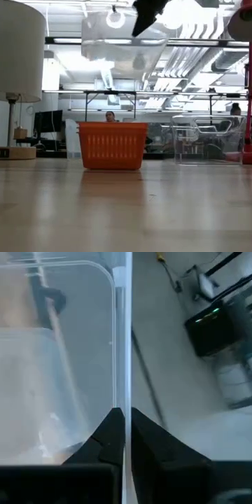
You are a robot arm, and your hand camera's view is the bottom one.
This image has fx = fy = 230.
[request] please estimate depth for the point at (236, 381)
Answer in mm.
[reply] around 3003 mm
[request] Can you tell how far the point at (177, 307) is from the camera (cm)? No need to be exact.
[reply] around 302 cm
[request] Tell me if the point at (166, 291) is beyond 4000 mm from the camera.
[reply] nope
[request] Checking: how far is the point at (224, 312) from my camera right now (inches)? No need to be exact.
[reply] around 108 in
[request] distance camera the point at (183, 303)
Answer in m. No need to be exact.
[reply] around 3.17 m
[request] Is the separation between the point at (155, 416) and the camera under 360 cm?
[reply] yep
